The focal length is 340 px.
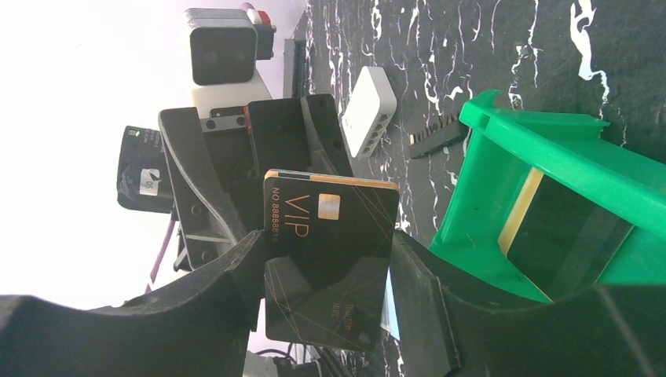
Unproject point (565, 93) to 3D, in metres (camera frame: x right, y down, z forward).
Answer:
(0.137, -0.058, 0.198)

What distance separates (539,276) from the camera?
0.210 meters

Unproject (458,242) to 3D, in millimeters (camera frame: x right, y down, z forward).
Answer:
(90, 36, 247)

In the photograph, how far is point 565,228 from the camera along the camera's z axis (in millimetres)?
193

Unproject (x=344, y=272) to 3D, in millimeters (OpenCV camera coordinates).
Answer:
(5, 35, 148)

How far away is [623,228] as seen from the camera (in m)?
0.164

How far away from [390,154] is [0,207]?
95.2 cm

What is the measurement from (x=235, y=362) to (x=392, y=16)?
38.8 centimetres

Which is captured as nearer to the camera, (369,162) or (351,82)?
(369,162)

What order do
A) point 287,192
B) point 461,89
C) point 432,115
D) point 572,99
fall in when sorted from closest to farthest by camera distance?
point 287,192 → point 572,99 → point 461,89 → point 432,115

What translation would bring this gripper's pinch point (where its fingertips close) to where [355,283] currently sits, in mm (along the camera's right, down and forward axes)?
(11, 21, 1)

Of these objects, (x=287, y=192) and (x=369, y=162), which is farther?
(x=369, y=162)

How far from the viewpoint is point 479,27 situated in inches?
10.20

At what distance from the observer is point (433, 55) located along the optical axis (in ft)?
1.033

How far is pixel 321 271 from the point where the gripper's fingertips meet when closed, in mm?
16

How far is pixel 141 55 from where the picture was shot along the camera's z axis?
2.838ft

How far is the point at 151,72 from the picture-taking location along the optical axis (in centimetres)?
87.6

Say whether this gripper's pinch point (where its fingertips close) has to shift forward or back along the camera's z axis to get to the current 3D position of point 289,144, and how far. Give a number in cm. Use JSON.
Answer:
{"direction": "forward", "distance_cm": 9.0}

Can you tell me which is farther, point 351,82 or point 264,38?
point 351,82

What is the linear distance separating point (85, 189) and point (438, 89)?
905mm

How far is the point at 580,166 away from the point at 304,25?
0.725 meters

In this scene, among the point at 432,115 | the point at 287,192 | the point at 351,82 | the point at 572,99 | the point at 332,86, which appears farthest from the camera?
the point at 332,86

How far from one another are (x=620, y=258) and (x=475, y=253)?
86 millimetres

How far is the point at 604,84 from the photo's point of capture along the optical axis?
7.03 inches

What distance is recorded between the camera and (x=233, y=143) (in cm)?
23.9

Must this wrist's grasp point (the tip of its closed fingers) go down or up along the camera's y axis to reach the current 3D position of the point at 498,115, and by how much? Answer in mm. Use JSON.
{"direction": "up", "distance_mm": 54}

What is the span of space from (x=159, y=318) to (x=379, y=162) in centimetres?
38.9
